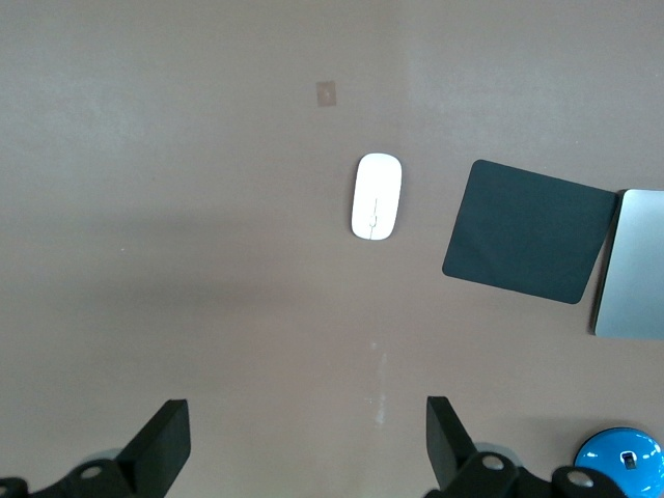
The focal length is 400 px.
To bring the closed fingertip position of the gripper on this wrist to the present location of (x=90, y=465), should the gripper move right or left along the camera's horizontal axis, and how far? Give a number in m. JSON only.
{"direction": "left", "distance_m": 0.054}

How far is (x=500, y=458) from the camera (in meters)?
0.104

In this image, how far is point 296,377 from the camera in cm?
59.9

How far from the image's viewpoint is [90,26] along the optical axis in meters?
0.490

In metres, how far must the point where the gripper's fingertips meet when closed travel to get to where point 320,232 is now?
0.396

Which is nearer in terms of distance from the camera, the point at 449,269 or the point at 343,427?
the point at 449,269

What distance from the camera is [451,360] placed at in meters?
0.592

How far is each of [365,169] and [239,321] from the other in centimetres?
27.8

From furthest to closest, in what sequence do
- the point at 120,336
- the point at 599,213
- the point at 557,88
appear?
the point at 120,336
the point at 599,213
the point at 557,88

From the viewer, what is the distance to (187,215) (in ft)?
1.783

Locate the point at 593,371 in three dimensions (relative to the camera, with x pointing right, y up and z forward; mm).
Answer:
(388, -178, 597)

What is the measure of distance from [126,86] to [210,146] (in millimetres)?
127

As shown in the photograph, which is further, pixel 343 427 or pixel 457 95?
pixel 343 427

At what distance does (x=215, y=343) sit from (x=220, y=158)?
26.5 cm

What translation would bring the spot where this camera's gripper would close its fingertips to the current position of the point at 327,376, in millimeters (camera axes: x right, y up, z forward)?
(-1, -120, 434)

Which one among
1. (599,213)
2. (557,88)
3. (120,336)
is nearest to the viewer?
(557,88)

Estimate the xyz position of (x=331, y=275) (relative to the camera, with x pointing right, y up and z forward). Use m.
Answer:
(-0.005, -0.031, 0.563)

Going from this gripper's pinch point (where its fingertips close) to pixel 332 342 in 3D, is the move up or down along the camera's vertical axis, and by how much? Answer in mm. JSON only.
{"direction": "down", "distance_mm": 68}

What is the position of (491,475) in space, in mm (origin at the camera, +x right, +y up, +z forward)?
(39, -55, 99)

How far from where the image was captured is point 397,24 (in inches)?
19.28

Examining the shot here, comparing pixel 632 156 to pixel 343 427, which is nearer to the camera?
pixel 632 156

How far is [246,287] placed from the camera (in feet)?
1.860

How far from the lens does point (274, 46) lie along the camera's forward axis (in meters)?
0.495

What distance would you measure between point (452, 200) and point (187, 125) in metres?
0.362

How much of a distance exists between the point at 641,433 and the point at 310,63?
725 millimetres

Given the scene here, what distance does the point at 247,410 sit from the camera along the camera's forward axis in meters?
0.611

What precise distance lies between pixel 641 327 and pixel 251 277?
1.846 feet
